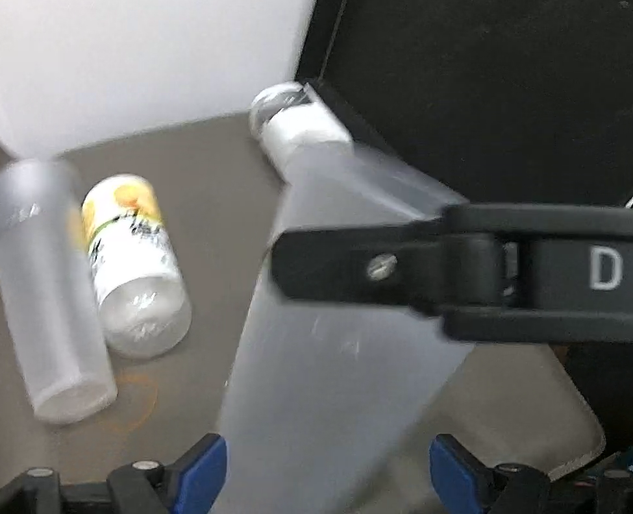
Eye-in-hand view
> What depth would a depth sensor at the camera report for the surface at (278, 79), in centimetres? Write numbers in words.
Fifty-one centimetres
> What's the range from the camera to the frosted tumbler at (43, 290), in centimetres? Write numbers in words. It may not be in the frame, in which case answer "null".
Twenty-seven centimetres
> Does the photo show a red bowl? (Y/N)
N
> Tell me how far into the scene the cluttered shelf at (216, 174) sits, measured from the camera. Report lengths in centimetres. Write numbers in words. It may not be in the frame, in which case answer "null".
null
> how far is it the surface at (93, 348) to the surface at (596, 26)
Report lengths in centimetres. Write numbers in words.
Thirty-eight centimetres
